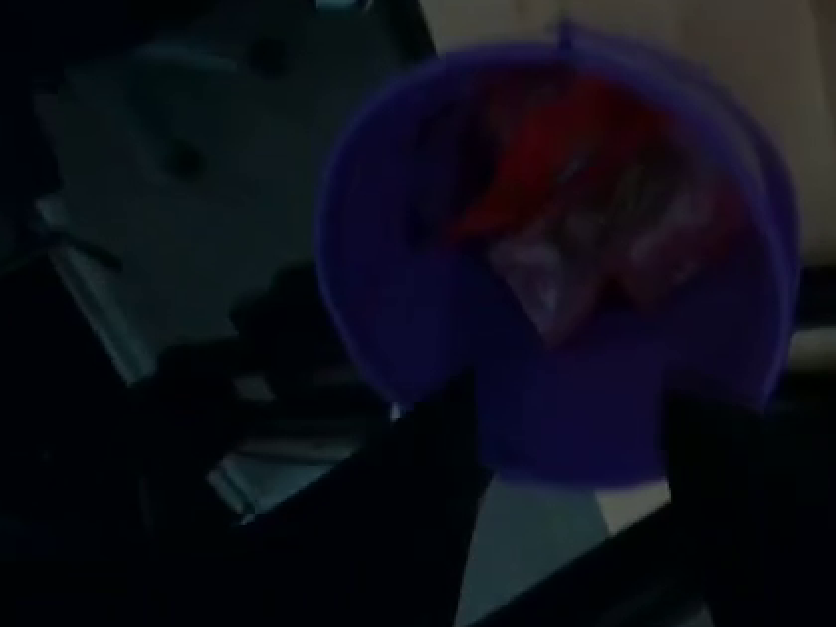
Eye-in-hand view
Is the purple bucket near (560, 245) less than 0.08m away from the gripper tips or not?
Answer: no
